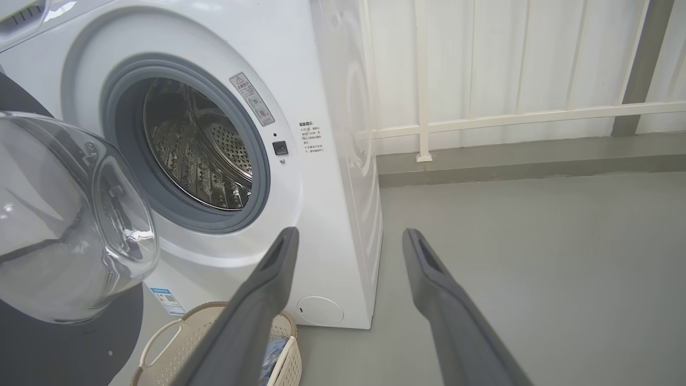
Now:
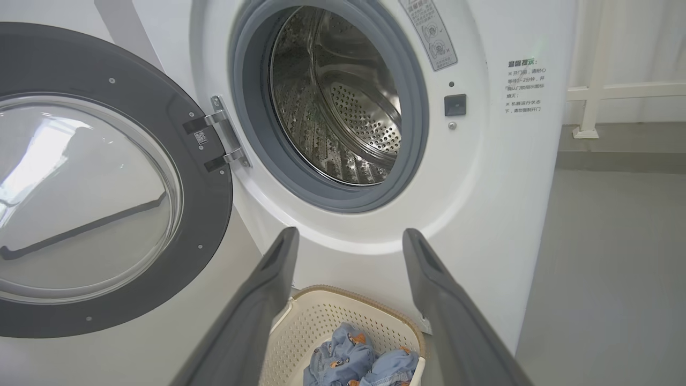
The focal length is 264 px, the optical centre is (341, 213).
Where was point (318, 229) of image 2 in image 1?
[200, 252]
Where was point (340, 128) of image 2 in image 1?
[223, 162]
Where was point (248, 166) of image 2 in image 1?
[129, 201]
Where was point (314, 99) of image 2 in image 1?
[196, 138]
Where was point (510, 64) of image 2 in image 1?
[300, 124]
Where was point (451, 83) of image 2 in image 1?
[274, 134]
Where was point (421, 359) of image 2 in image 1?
[290, 340]
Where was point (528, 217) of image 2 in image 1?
[339, 218]
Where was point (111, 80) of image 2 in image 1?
out of view
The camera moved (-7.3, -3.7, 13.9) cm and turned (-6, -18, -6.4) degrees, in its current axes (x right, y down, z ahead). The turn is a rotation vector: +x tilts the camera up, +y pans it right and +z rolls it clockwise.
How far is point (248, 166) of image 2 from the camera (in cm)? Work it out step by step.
In image 1: (129, 201)
Lens distortion: small
With the camera's turn undone = (129, 201) rotated by (6, 18, 6.4) degrees = (243, 161)
Shift in x = 243 − 248 = -5 px, too small to triangulate
Depth ≈ 54.0 cm
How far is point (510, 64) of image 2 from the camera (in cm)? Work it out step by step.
In image 1: (300, 124)
Lens distortion: small
With the camera's turn undone = (300, 124) rotated by (6, 18, 6.4) degrees = (396, 92)
Shift in x = 396 − 510 = -114 px
Pixels from centre = 396 − 341 = 55 px
Depth = (focal length × move right − pixels from centre × move ahead) / shift = (264 × (-7.3) − 55 × 13.9) / (-114) = (-1927.2 − 764.5) / (-114) = -2691.7 / (-114) = 23.6 cm
